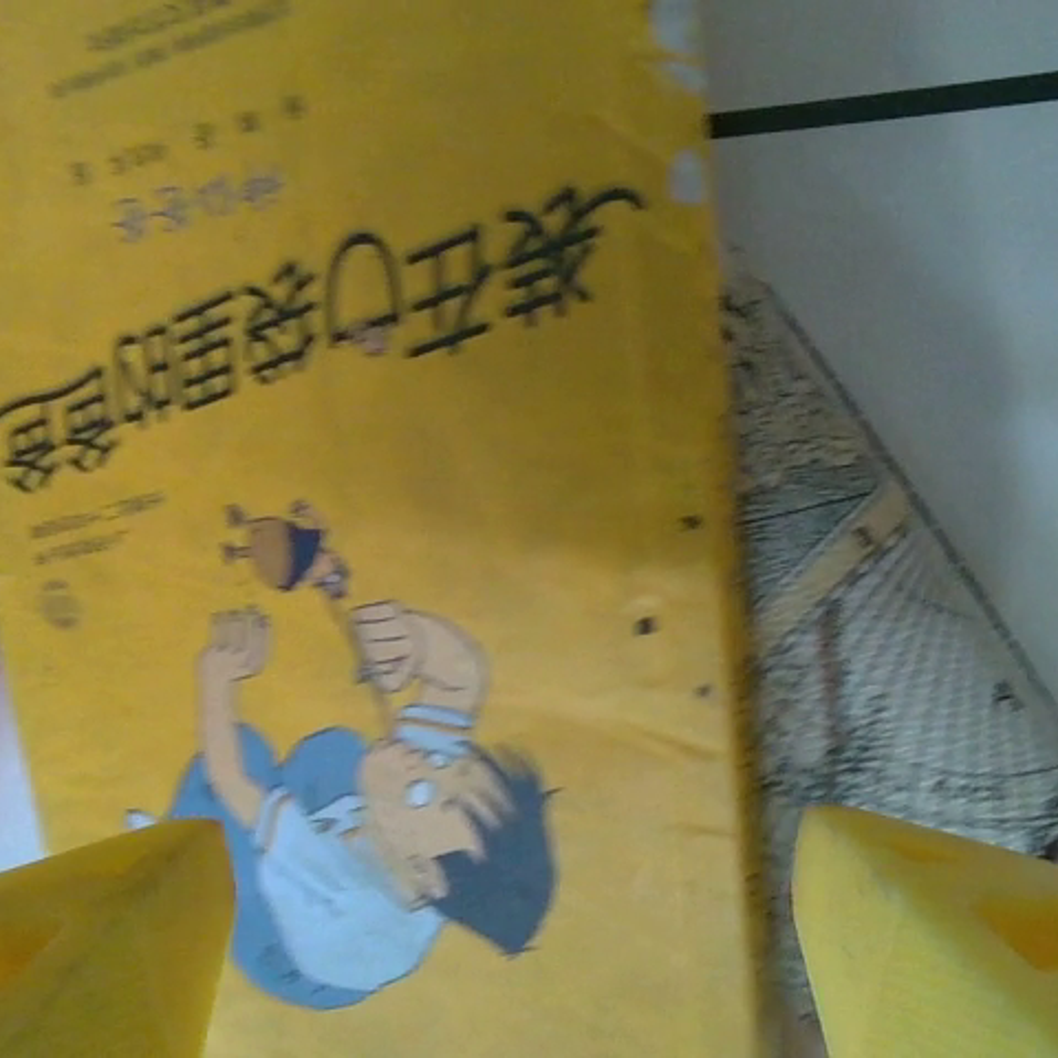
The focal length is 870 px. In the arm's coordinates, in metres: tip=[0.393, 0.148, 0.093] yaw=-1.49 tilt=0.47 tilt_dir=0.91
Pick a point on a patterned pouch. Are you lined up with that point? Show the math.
Patterned pouch: pixel (887, 640)
Where the gripper would land: (591, 740)
Gap right in the image ~ 0.039 m
Gap up in the image ~ 0.015 m
Image right, in the arm's axes = (cos(yaw), sin(yaw)) = (cos(-1.49), sin(-1.49)) = (0.081, -0.997)
Image up, in the arm's axes = (-sin(yaw), cos(yaw)) = (0.997, 0.081)
Move = gap right * image right + gap up * image up = 0.039 * (0.081, -0.997) + 0.015 * (0.997, 0.081) = (0.018, -0.038) m
Goal = tip + move = (0.393, 0.148) + (0.018, -0.038) = (0.411, 0.110) m
Distance to move = sqrt(0.018**2 + (-0.038)**2) = 0.042 m
Lined up (within 0.02 m)? 0.042 >= 0.02, so no
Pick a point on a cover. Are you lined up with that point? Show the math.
Cover: pixel (358, 441)
Where the gripper would land: (591, 740)
Gap right in the image ~ -0.036 m
Gap up in the image ~ 0.043 m
Image right, in the arm's axes = (cos(yaw), sin(yaw)) = (cos(-1.49), sin(-1.49)) = (0.081, -0.997)
Image up, in the arm's axes = (-sin(yaw), cos(yaw)) = (0.997, 0.081)
Move = gap right * image right + gap up * image up = -0.036 * (0.081, -0.997) + 0.043 * (0.997, 0.081) = (0.040, 0.039) m
Goal = tip + move = (0.393, 0.148) + (0.040, 0.039) = (0.433, 0.187) m
Distance to move = sqrt(0.040**2 + 0.039**2) = 0.056 m
Lined up (within 0.02 m)? 0.056 >= 0.02, so no
